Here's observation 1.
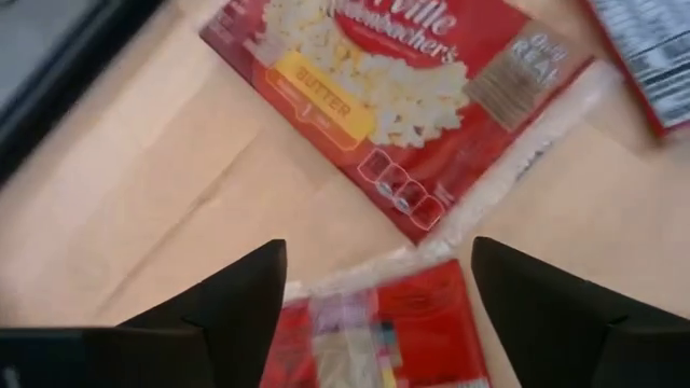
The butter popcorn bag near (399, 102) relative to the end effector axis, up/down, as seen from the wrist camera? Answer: Up: 0.042 m
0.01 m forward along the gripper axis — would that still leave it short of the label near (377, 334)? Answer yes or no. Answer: Yes
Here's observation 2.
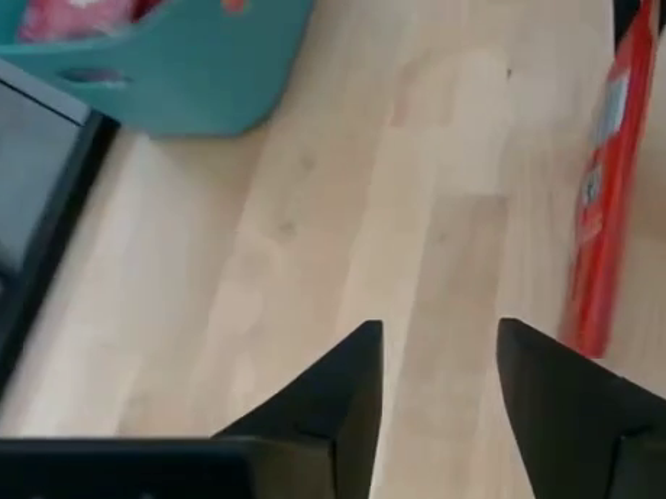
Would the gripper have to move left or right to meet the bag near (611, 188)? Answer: Right
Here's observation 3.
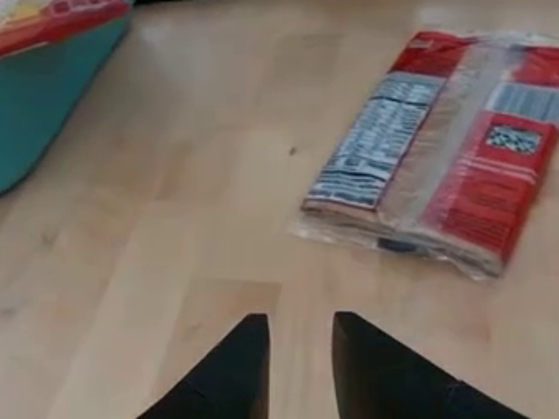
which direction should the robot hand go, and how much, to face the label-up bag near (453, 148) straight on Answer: Right: 0.093 m, then up: 0.012 m
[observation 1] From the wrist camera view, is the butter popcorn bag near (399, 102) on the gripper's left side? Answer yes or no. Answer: No
